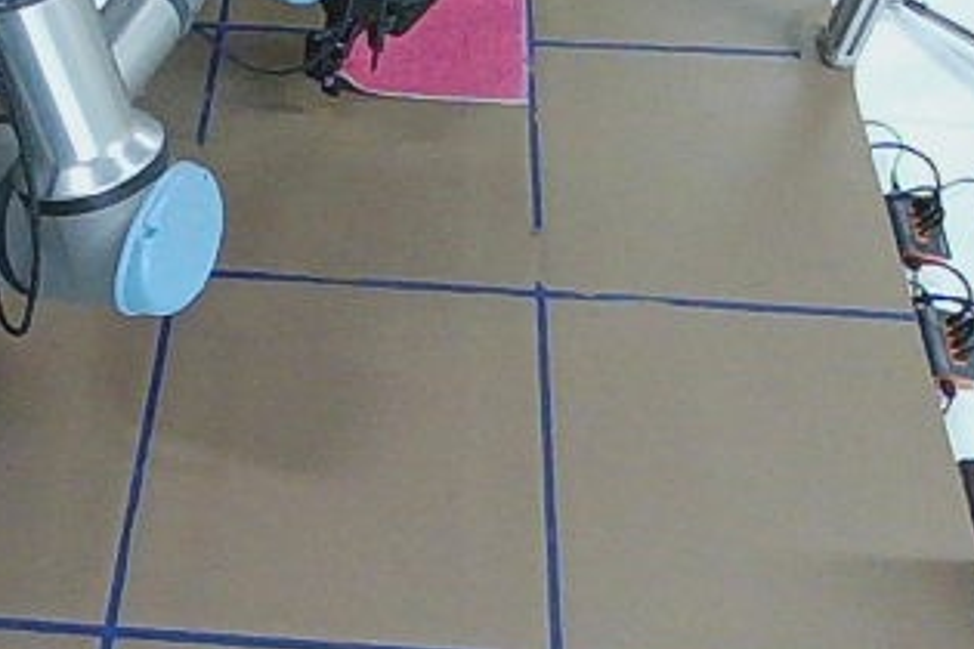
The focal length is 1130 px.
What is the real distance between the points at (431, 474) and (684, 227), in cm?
43.2
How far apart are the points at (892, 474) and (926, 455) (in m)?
0.043
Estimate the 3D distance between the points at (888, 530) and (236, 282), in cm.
69.6
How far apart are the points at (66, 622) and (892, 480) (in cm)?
80.0
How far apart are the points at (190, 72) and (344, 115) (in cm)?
20.6
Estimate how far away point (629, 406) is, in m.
1.155
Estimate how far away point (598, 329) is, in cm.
121.3
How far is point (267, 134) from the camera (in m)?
1.369
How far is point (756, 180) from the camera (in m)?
1.328
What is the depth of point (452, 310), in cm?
122.1
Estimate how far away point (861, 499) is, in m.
1.094
